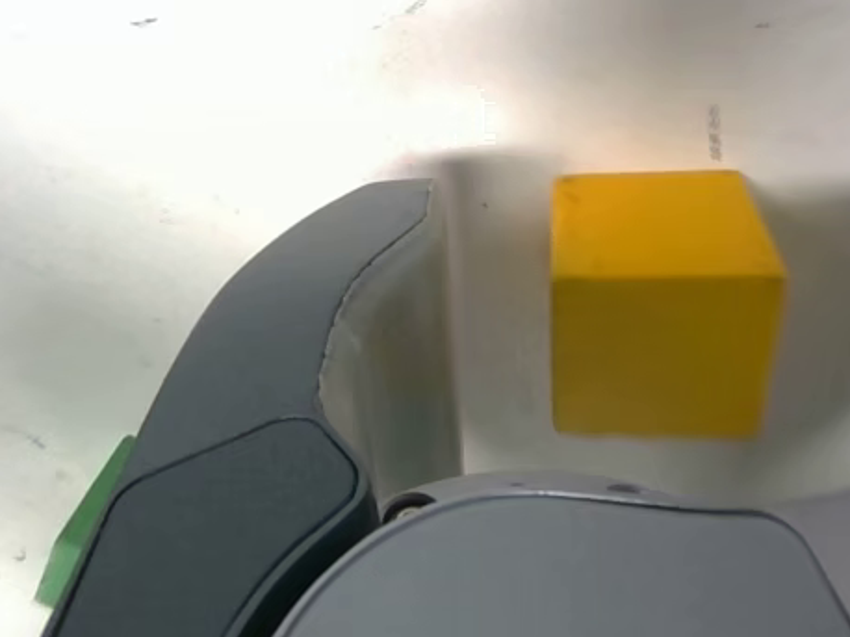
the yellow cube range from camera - 124 millimeters
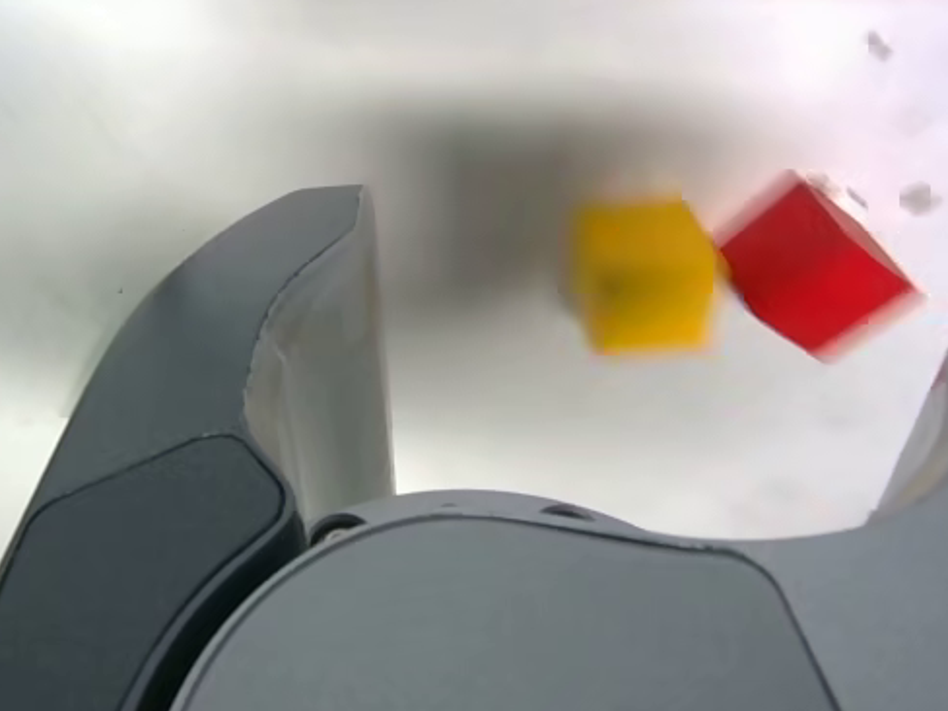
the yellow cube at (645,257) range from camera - 247 millimeters
